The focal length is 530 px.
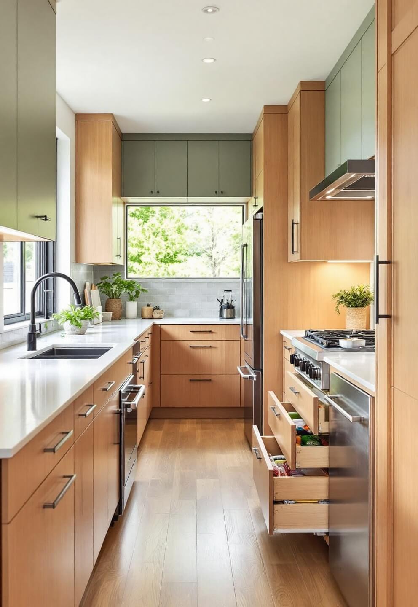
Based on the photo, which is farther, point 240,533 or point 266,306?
point 266,306

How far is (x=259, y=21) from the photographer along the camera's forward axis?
2.85 metres

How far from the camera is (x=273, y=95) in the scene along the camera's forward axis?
4.00 metres

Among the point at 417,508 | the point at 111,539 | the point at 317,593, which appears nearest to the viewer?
the point at 417,508

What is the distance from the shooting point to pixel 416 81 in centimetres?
148

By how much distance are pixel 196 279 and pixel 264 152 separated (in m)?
1.72

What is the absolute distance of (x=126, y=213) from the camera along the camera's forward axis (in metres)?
5.57

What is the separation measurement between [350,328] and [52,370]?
2.29m

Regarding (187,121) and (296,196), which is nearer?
(296,196)

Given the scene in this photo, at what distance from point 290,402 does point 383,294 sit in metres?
1.57

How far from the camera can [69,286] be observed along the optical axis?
4.24 meters

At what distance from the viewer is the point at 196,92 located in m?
3.93

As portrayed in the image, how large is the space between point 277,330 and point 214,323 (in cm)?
88

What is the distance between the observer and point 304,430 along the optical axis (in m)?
2.65

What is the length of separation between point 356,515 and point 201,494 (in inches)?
55.0

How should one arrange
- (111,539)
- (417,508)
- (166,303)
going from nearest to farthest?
(417,508)
(111,539)
(166,303)

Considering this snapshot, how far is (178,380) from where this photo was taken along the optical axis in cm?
492

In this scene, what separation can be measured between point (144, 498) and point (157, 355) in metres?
1.93

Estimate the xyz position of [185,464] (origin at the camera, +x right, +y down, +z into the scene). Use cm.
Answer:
(-16, 112, 370)

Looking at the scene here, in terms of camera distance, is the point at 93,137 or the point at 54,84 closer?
the point at 54,84

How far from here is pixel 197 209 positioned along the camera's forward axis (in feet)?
18.4

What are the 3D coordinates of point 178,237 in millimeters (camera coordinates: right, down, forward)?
(-326, -699, 5602)

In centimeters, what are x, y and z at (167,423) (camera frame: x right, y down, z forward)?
(-38, 108, 482)
